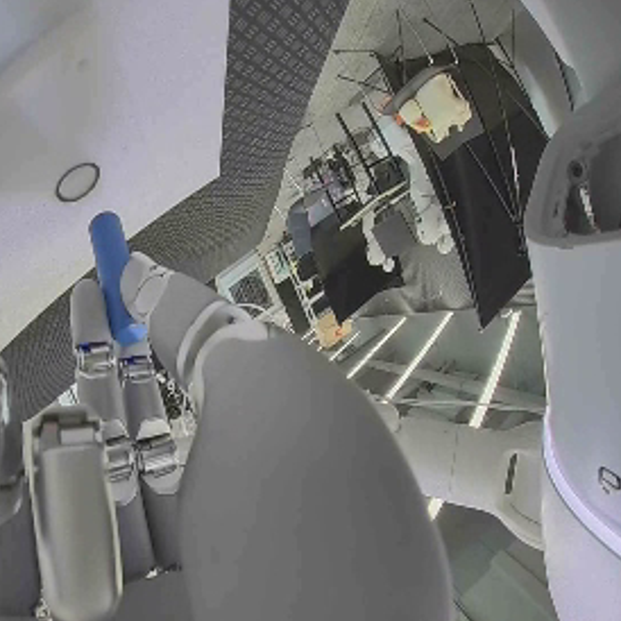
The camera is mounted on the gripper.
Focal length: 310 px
(1) Is point (291, 128) at less than 200 mm from the camera? (Y/N)
Solution: N
(2) How far is point (89, 114) located from point (225, 89), in millimetres?
Solution: around 81 mm
(3) How much more distant from the viewpoint is point (193, 62) than point (139, 50), in millimetres?
Solution: around 27 mm
(4) Of the two, point (48, 109) and point (225, 89), which one is farther back?
Solution: point (225, 89)
